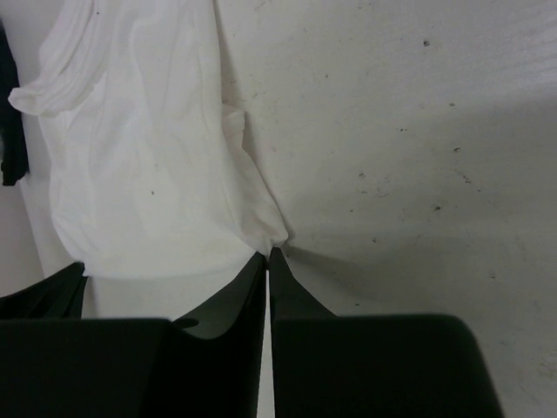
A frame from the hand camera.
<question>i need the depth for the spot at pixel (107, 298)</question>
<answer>35.5 cm.</answer>
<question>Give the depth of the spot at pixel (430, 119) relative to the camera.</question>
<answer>9.8 cm.</answer>
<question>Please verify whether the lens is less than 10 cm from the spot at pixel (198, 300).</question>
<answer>Nope.</answer>
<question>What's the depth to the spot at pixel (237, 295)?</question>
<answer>9.4 cm.</answer>
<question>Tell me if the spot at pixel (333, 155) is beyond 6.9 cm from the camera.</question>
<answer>Yep.</answer>
